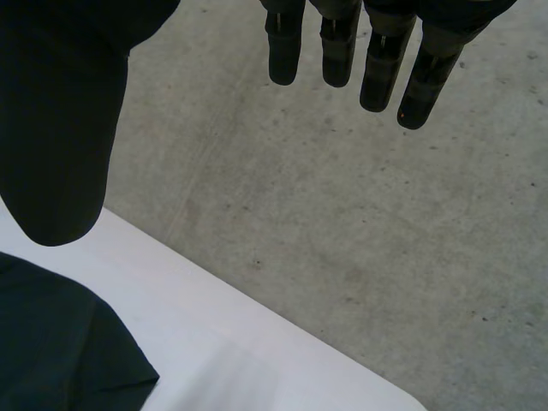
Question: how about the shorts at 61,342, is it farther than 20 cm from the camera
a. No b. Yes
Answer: b.

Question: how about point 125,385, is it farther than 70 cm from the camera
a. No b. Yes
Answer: a.

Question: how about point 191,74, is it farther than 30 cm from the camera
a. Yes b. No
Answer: a.

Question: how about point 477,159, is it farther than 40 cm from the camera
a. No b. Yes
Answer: b.

